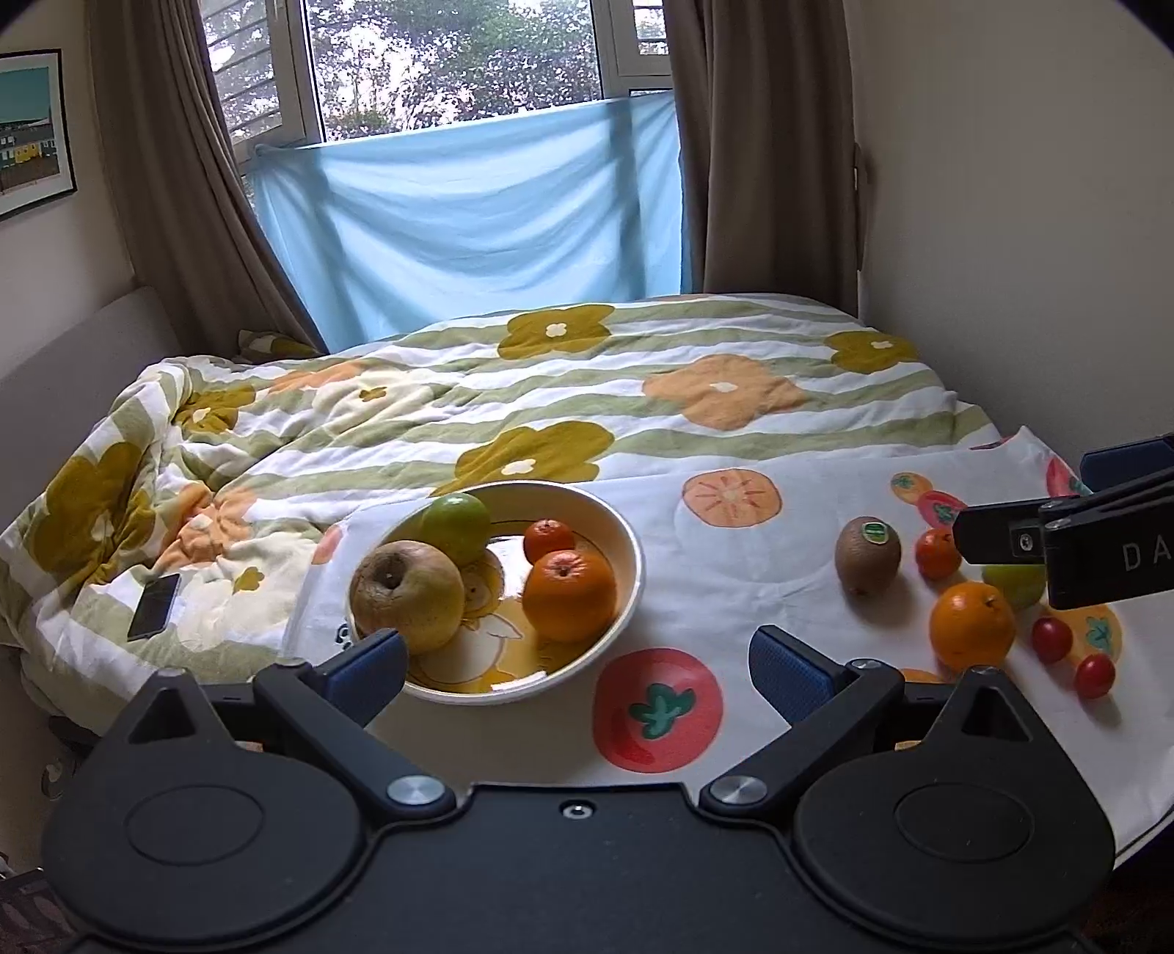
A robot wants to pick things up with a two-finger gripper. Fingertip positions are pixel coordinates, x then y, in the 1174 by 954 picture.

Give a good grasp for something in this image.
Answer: [[819, 553], [908, 584]]

